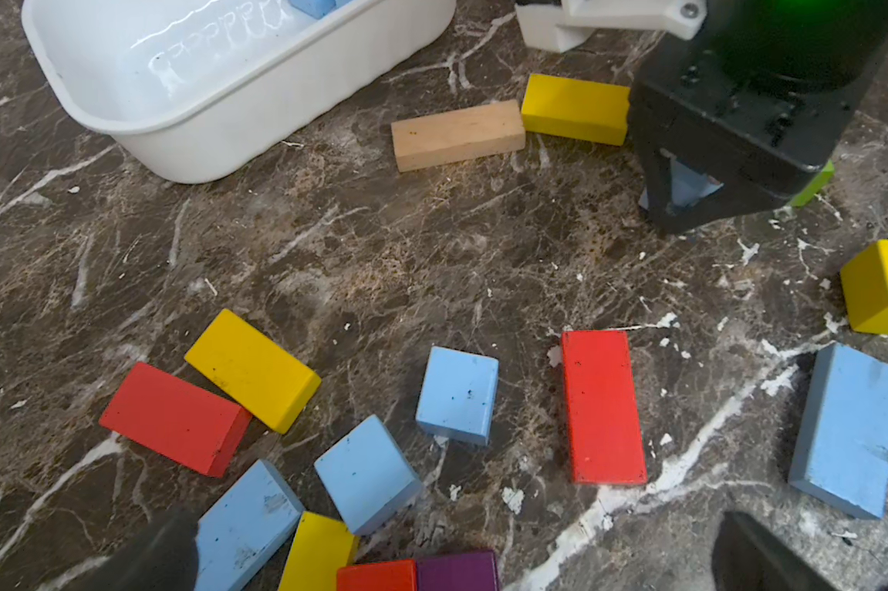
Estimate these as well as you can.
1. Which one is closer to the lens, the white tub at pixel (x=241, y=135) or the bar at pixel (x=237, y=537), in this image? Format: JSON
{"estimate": "bar"}
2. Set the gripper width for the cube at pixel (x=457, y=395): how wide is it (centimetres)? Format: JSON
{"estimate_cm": 3.1}
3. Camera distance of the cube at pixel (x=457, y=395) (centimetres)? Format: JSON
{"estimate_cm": 21.4}
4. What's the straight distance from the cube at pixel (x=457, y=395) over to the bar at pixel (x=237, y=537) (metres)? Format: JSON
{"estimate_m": 0.103}
